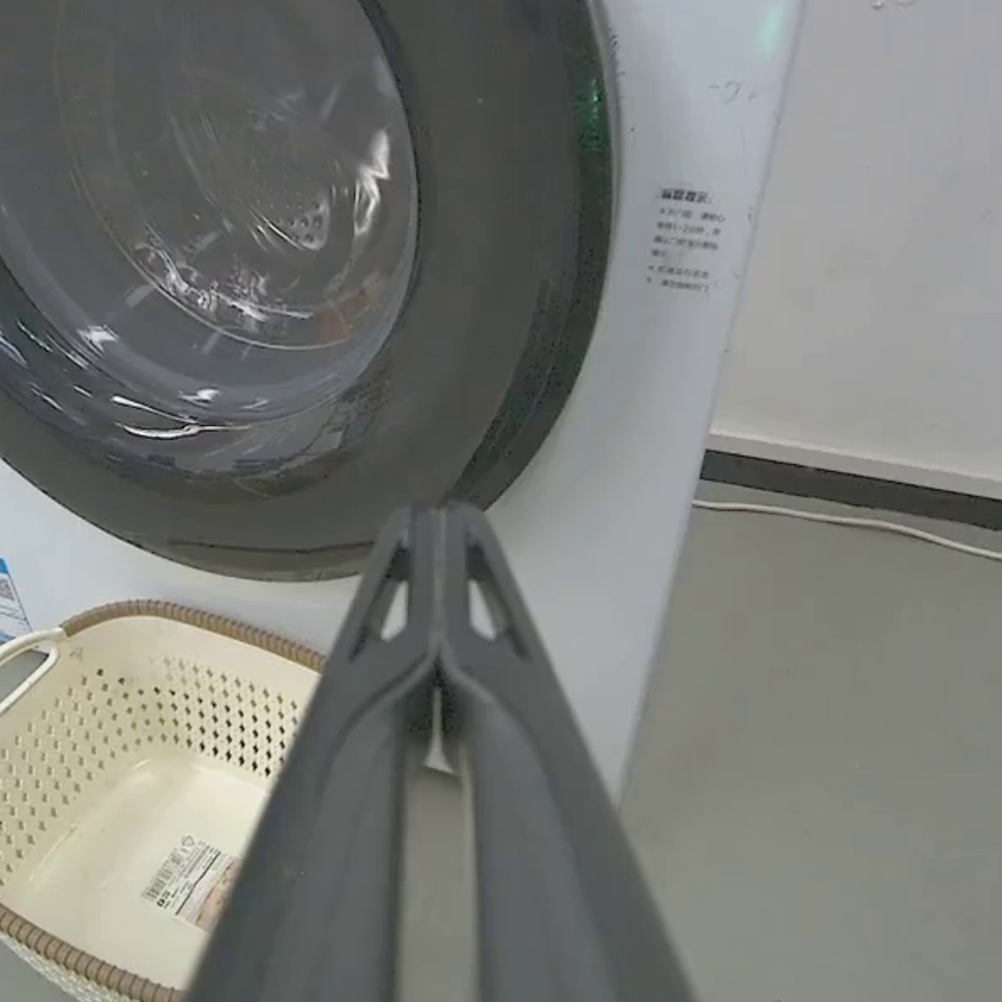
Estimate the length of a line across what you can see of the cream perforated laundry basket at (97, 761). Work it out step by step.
True size ≈ 26.3 cm
Opposite edges: (16, 952), (165, 603)
Apparent size = √((165 − 16)² + (952 − 603)²) = 379 px
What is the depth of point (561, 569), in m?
0.515
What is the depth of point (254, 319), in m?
0.535
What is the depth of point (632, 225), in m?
0.389
